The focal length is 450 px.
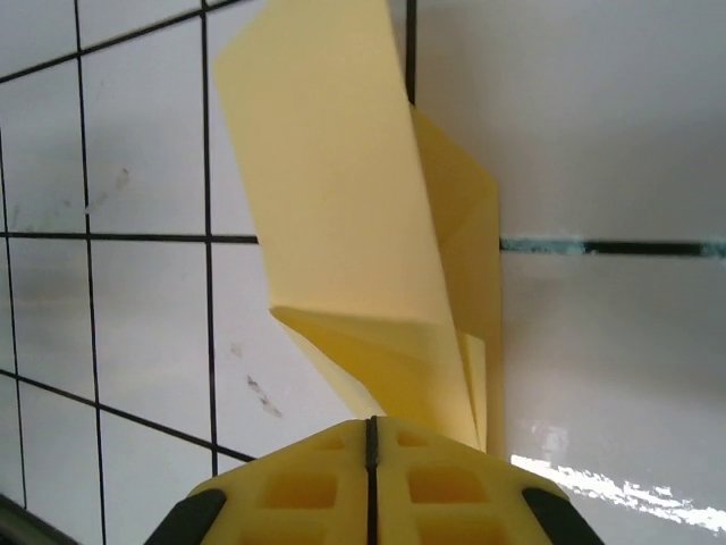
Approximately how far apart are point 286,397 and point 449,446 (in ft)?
0.415

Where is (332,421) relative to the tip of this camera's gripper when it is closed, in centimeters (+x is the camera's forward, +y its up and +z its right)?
(8.6, -2.3, -1.4)

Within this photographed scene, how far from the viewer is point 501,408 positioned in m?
0.145

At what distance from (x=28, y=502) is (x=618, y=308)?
40.3 cm

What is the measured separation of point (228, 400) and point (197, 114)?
132 millimetres

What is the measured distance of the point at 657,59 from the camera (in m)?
0.116

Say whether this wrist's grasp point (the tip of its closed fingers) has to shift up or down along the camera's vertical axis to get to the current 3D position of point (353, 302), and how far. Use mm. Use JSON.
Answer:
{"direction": "up", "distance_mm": 26}

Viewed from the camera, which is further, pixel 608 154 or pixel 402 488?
pixel 608 154

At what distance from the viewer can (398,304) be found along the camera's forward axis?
0.130 meters

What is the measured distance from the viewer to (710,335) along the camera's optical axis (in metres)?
0.116

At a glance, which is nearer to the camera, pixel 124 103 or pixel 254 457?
pixel 254 457

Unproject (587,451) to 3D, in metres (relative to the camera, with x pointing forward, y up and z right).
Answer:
(0.133, -0.052, 0.067)

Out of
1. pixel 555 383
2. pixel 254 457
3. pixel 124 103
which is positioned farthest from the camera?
pixel 124 103

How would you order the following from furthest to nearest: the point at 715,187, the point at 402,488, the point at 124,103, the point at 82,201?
the point at 82,201 > the point at 124,103 > the point at 715,187 > the point at 402,488

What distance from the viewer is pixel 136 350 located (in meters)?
0.241

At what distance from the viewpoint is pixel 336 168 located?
0.133 m

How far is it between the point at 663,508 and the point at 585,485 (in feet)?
0.064

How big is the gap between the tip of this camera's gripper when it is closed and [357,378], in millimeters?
54

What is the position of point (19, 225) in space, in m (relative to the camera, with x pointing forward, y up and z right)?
(0.295, 0.035, -0.228)

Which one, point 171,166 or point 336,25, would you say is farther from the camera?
point 171,166

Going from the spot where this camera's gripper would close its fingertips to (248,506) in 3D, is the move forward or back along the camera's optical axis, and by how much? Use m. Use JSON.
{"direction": "back", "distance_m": 0.033}

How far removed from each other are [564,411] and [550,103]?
0.301ft

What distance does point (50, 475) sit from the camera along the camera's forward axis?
30.3cm

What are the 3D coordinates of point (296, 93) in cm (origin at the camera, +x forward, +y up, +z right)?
(13.5, 5.6, -2.0)

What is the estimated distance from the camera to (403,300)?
0.129m

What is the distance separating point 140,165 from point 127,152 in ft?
0.040

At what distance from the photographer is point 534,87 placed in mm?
132
